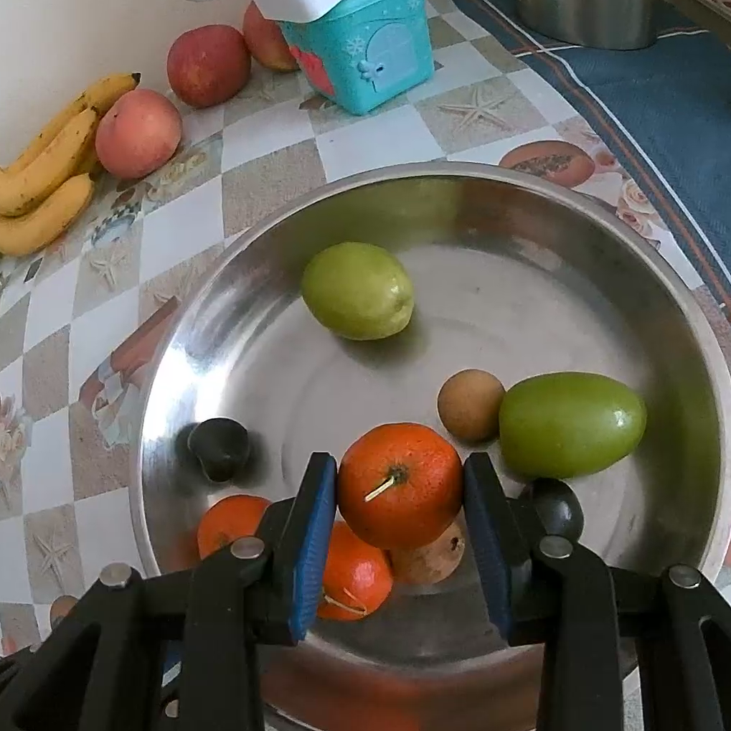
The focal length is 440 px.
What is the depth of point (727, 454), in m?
0.110
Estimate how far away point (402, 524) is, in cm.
10.8
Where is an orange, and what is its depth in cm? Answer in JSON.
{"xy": [398, 479], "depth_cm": 11.0}
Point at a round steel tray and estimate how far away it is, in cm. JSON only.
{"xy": [530, 278], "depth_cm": 18.0}
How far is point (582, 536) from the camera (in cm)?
14.1
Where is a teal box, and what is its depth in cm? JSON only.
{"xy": [366, 52], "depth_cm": 21.0}
